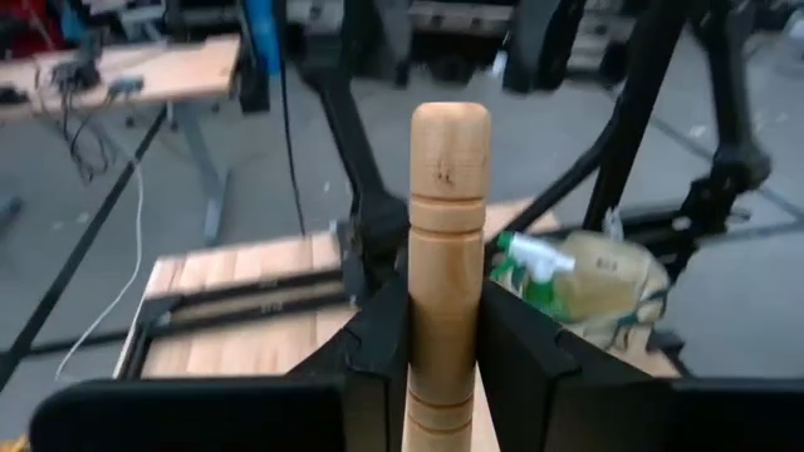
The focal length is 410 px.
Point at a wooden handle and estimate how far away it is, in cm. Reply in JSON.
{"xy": [450, 133], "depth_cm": 8.1}
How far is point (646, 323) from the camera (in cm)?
48.2
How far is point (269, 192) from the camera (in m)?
2.41
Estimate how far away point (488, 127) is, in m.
0.09
